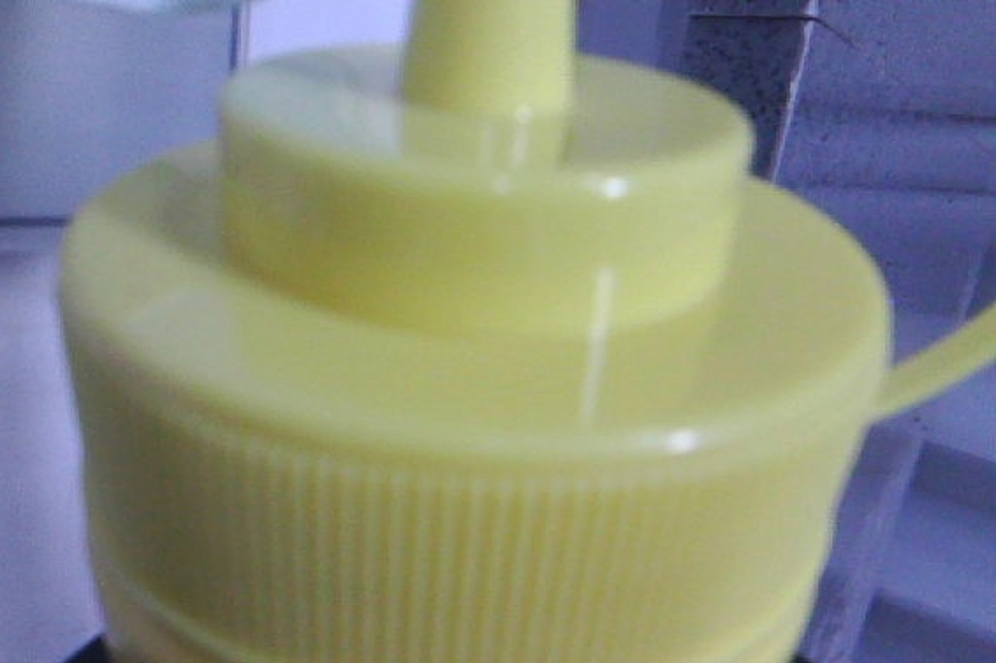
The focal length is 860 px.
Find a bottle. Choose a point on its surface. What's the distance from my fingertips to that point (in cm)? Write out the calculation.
Where the fingertips would meet: at (450, 639), depth: about 11.7 cm
Bottle: at (481, 394), depth: about 5.2 cm
Ahead = object depth - fingertip depth = 5.2 - 11.7 = -6.5 cm
Right of the fingertips: about 0.0 cm
Down from the fingertips: about -3.2 cm
Distance = sqrt(ahead^2 + right^2 + down^2) = sqrt((-6.5)^2 + 0.0^2 + (-3.2)^2) = 7.2 cm
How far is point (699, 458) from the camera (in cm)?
5.3
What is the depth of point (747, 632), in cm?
6.6
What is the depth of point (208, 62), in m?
0.17
